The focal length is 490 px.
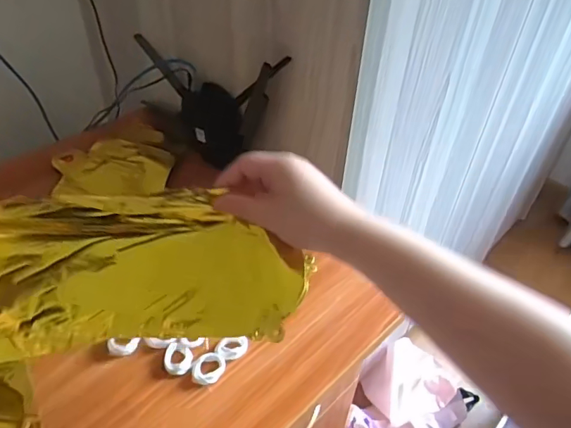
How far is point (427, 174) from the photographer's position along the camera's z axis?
0.789 meters

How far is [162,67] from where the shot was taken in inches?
28.64

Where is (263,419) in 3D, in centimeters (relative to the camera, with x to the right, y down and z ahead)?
(-2.0, 19.2, 44.7)

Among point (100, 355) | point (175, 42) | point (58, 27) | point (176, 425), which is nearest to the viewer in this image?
point (176, 425)

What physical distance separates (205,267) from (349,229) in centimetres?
13.8

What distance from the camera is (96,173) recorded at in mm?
688

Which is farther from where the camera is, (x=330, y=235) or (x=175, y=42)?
(x=175, y=42)

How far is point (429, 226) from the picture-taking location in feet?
3.161

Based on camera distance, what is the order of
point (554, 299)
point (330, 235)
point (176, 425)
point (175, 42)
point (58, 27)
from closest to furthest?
point (330, 235) → point (176, 425) → point (175, 42) → point (58, 27) → point (554, 299)

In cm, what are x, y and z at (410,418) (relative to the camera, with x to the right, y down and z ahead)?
(26.7, 43.4, 100.3)

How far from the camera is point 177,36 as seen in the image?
0.687m

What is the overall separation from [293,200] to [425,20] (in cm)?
28.0

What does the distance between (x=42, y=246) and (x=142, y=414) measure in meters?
0.179

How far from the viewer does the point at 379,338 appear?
1.722ft

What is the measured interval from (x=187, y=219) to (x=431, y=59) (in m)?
0.364

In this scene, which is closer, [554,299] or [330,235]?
[330,235]

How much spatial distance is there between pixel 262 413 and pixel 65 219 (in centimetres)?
24.7

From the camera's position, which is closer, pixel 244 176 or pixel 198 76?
pixel 244 176

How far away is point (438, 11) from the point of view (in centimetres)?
54.8

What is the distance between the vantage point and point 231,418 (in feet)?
1.469

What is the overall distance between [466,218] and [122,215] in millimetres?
897

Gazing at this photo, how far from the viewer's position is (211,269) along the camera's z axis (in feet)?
1.448

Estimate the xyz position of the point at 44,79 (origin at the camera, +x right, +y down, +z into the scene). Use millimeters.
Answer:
(-417, -232, 874)
